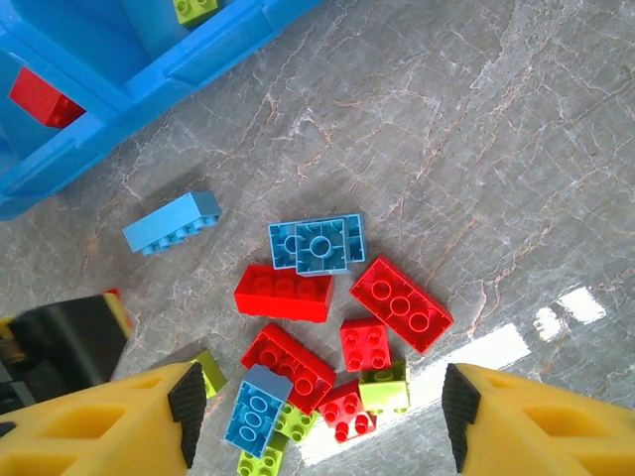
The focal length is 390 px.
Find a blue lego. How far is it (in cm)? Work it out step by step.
Pixel: (194, 212)
Edges: (129, 245), (215, 202)
Size in the image = √((215 − 129)² + (245 − 202)²) = 96 px
Real size ≈ 7.0 cm
Depth = focal length × real size ÷ size in the image = 390 × 7.0 ÷ 96 = 28.4 cm
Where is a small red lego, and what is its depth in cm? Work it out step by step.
Pixel: (387, 293)
Edges: (364, 273), (438, 336)
Size in the image = √((438 − 364)² + (336 − 273)²) = 97 px
Real size ≈ 6.3 cm
Depth = focal length × real size ÷ size in the image = 390 × 6.3 ÷ 97 = 25.3 cm
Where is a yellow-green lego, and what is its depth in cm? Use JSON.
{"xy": [294, 423], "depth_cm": 29.5}
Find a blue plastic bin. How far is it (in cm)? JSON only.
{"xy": [122, 57], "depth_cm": 26.0}
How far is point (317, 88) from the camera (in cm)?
27.4
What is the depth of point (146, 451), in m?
0.065
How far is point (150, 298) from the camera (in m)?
0.321
